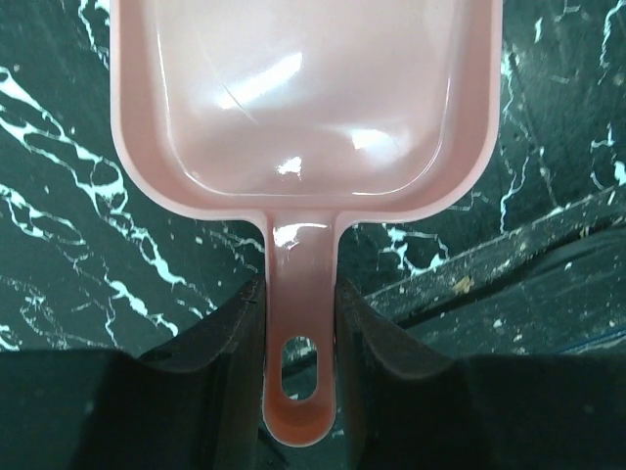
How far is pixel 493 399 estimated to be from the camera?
3.2 cm

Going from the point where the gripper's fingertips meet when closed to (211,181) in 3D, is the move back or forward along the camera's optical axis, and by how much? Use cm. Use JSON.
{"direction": "forward", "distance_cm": 2.4}

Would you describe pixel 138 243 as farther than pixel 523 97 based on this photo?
Yes

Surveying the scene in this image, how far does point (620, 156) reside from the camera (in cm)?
18.7

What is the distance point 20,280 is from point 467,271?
0.895 feet

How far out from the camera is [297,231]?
0.468 ft

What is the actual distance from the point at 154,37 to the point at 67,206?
106mm

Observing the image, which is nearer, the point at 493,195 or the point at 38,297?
the point at 493,195

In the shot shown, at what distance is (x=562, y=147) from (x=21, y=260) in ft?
1.01

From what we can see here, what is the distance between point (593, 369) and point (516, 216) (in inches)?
7.55

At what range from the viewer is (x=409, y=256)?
217 mm

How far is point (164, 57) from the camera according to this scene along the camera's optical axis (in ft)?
0.56

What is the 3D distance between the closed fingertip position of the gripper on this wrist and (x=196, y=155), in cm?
7.7

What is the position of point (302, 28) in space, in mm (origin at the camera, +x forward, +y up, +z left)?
(167, 92, 1)

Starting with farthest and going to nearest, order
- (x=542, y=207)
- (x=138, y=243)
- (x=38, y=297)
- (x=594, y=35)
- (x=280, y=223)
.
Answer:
(x=38, y=297)
(x=138, y=243)
(x=542, y=207)
(x=594, y=35)
(x=280, y=223)

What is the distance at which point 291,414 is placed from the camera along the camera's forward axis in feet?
0.46

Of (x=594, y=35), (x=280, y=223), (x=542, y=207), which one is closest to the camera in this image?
(x=280, y=223)

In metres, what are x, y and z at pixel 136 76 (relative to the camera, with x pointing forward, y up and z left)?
(0.159, 0.068, 0.071)

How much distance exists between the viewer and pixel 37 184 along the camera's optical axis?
0.21 meters

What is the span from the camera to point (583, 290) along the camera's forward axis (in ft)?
0.74

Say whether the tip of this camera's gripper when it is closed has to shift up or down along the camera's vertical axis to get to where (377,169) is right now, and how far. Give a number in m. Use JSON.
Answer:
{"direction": "up", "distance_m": 0.049}

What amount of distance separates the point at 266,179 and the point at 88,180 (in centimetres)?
10.3

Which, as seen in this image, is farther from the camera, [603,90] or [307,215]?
[603,90]

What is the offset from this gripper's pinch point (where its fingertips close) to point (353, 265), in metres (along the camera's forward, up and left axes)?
(0.072, 0.002, -0.029)

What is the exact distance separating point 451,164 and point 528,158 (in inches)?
2.21

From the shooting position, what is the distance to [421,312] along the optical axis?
241mm

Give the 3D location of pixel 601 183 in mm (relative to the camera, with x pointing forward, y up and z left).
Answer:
(194, 28, -151)
